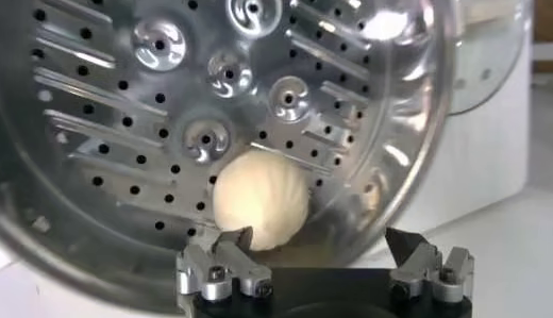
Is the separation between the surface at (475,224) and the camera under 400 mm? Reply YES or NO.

NO

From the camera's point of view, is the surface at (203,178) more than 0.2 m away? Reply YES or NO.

YES

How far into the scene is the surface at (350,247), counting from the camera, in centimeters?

Estimated at 25.3 cm.

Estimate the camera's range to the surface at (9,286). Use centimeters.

That's 38.7 cm.

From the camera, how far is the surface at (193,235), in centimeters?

27.8 cm, roughly.

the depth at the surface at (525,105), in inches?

Around 22.7 in.

